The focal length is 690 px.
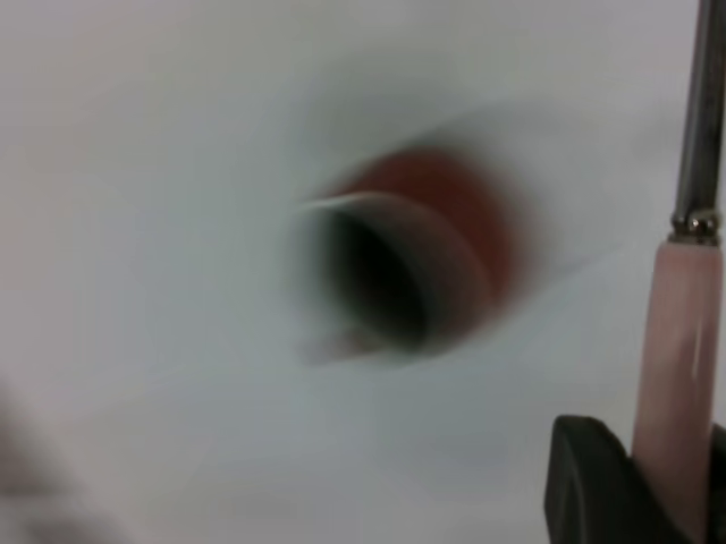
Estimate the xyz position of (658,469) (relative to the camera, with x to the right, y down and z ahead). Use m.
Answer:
(0.048, 0.030, 0.110)

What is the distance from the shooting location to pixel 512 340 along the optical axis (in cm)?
37.0

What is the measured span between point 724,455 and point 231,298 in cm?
38.4

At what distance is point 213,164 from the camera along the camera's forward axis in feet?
1.40

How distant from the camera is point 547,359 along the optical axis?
36.3 centimetres

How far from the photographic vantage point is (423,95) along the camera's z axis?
13.47 inches

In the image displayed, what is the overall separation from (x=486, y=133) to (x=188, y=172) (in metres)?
0.20

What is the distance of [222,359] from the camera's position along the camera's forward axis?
495 mm

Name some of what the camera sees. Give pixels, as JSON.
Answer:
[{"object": "cup", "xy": [454, 217]}, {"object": "pink spoon", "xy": [680, 329]}]

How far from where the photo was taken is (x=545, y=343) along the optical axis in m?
0.36

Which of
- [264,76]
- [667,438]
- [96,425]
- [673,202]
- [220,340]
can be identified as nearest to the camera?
[667,438]

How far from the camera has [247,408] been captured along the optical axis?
0.50 m

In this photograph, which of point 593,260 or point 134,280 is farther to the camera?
point 134,280

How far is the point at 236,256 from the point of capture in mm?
448

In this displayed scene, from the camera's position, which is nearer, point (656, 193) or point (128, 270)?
point (656, 193)

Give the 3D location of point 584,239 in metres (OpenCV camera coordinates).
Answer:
(0.108, -0.018, 0.328)

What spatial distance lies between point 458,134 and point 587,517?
0.27 metres

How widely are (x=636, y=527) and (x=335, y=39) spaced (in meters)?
0.31
